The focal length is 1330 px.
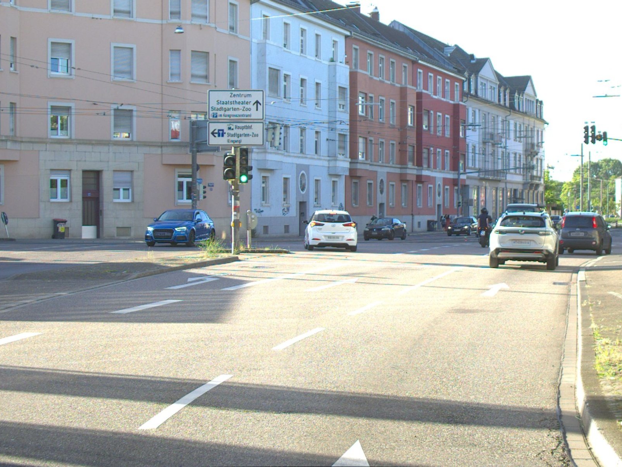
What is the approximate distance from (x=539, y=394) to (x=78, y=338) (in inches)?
242

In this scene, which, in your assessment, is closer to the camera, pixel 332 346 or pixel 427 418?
pixel 427 418

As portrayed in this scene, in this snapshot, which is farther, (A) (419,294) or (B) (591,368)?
(A) (419,294)

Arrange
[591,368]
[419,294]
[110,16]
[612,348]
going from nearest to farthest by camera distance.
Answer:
[591,368]
[612,348]
[419,294]
[110,16]

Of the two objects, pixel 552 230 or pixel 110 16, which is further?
pixel 110 16

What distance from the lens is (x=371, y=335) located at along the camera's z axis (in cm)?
1586

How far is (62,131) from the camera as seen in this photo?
7056 cm

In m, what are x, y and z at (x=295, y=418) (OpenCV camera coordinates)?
(-0.11, 1.32, 9.59)

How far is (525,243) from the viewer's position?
3512cm

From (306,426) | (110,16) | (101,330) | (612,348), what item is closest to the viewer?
(306,426)

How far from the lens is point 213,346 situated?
14378 mm

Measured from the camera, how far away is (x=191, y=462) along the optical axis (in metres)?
7.90

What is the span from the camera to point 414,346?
14.8m

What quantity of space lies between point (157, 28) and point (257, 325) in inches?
2315

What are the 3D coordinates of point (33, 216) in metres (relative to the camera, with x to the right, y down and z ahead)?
(-14.54, -0.87, 69.72)

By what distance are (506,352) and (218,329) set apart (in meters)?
3.75

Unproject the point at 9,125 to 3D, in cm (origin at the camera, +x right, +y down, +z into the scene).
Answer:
(-1548, -548, 6825)

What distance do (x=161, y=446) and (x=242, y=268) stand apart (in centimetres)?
2233

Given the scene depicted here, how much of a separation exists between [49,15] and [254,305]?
53074 millimetres

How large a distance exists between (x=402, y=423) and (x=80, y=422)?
227cm

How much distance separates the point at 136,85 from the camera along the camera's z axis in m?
73.0

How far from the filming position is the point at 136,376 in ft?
39.5

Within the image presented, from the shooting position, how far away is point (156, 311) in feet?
61.8
